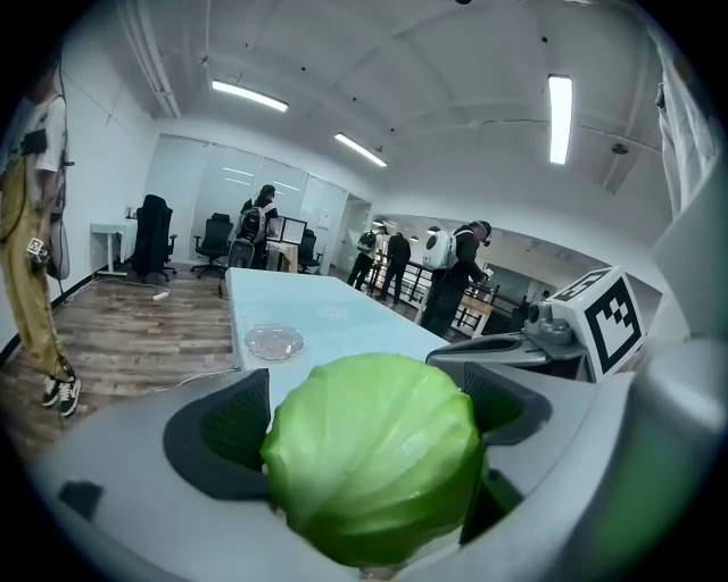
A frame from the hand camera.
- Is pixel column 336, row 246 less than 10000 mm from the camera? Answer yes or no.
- Yes
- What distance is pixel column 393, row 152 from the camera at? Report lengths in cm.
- That's 365.6 cm.
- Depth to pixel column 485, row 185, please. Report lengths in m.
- 2.768 m, roughly.
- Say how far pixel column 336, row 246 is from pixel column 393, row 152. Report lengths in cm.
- It comes to 309.5 cm.
